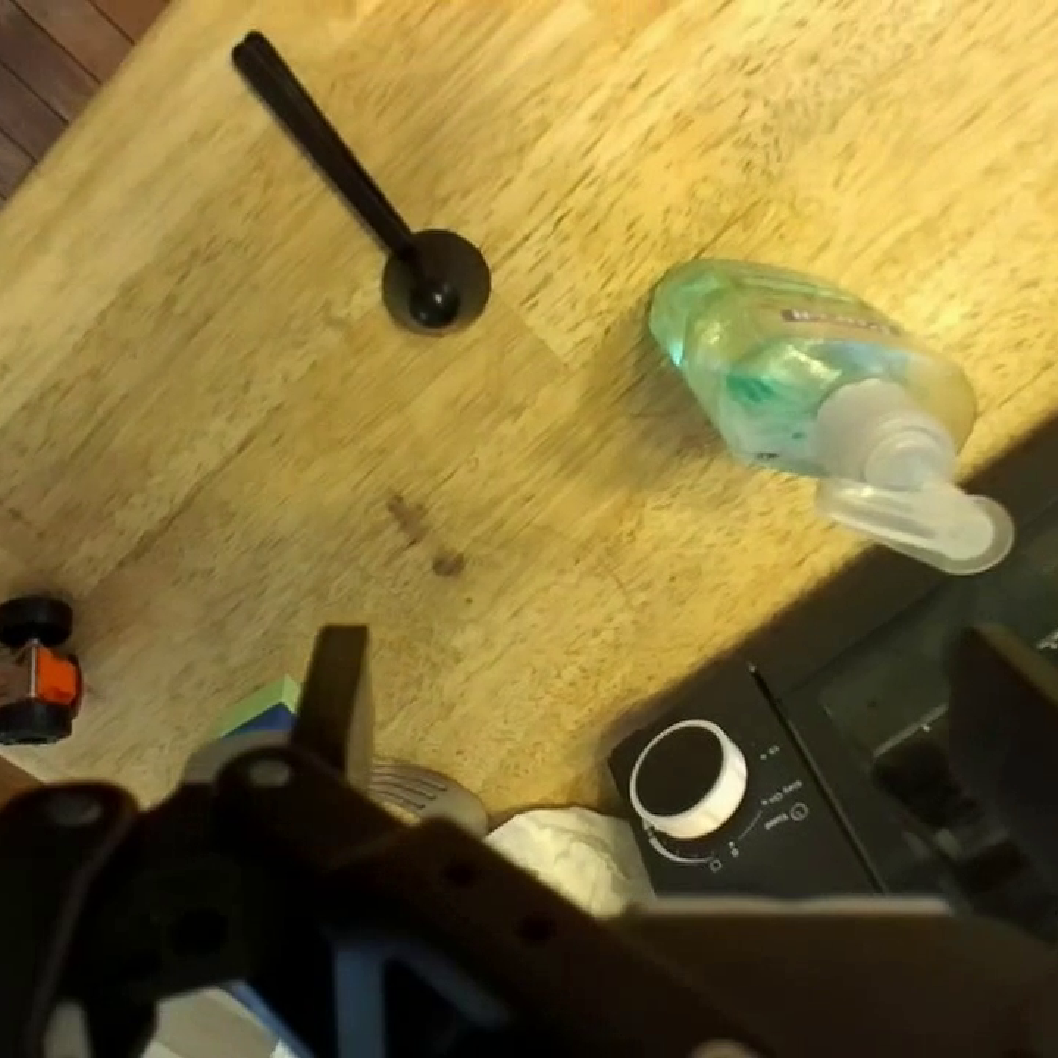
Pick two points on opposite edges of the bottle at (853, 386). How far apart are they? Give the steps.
Physical size ≈ 4.9 cm
Edges: (795, 473), (896, 324)
Size in the image = √((896 - 795)² + (473 - 324)²) = 180 px
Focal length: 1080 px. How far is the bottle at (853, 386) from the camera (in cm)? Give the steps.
Depth = focal length · physical size / size in the image = 1080 · 4.9 / 180 = 29.4 cm
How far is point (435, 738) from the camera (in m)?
0.47
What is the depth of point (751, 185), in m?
0.37
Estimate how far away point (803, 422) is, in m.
0.29
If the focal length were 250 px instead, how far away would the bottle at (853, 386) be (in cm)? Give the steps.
Depth = focal length · physical size / size in the image = 250 · 4.9 / 180 = 6.8 cm
